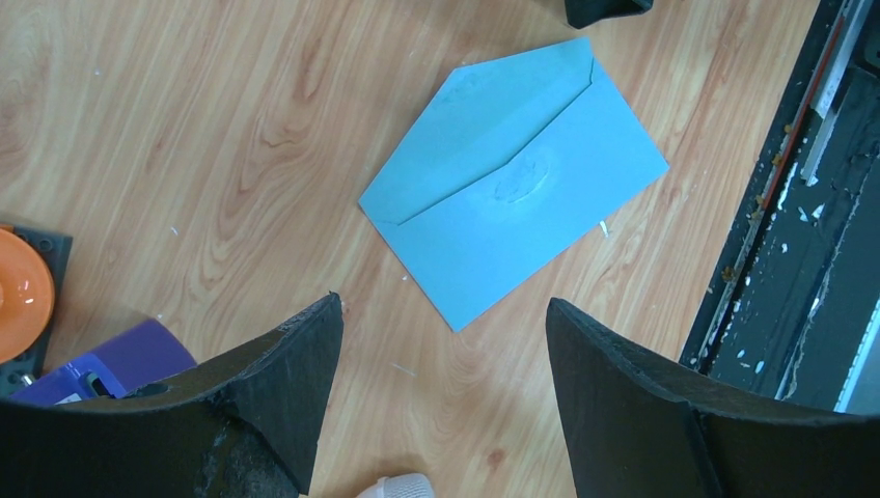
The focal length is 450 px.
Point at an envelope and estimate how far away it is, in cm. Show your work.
Location: (526, 155)
Edge pixels: (392, 250), (611, 82)
Size in the image = √((611 - 392)² + (250 - 82)²) = 276 px
Real size ≈ 22.0 cm
Depth = focal length · real size / size in the image = 450 · 22.0 / 276 = 35.9 cm
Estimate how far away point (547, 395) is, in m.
0.362
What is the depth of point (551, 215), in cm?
35.6
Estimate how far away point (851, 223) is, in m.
0.381
